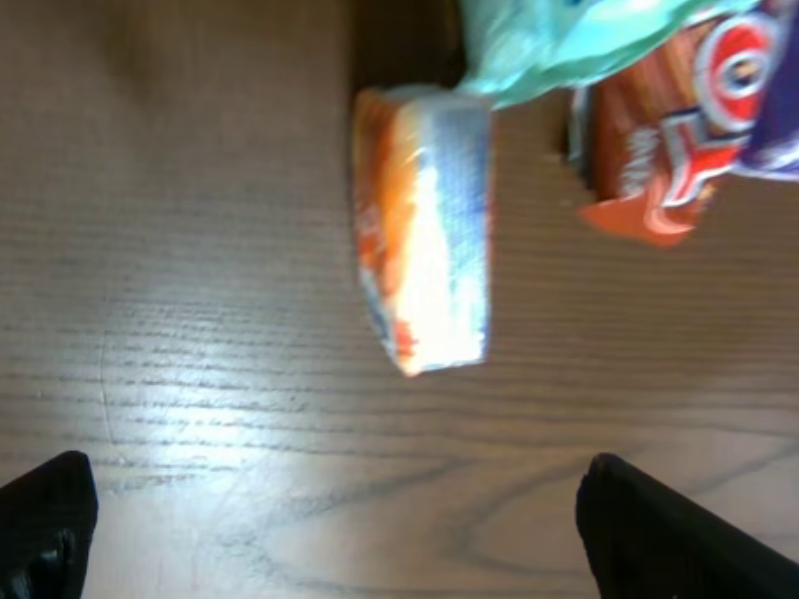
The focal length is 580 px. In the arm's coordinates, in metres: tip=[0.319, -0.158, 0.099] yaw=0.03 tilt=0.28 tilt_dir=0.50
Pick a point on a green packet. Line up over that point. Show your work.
Green packet: pixel (563, 18)
Going straight down, the gripper lands at: (255, 280)
Offset right in the image ≈ 0.082 m
Offset up in the image ≈ 0.082 m
Image right, in the arm's axes = (cos(yaw), sin(yaw)) = (cos(0.03), sin(0.03)) = (1.000, 0.030)
Image up, in the arm's axes = (-sin(yaw), cos(yaw)) = (-0.030, 1.000)
Move = offset right · image right + offset up · image up = 0.082 · (1.000, 0.030) + 0.082 · (-0.030, 1.000) = (0.080, 0.084) m
New position = tip + move = (0.319, -0.158) + (0.080, 0.084) = (0.399, -0.074) m
Length of the move = √(0.080² + 0.084²) = 0.116 m
Lined up already (within 0.02 m)? 0.116 ≥ 0.02, so no
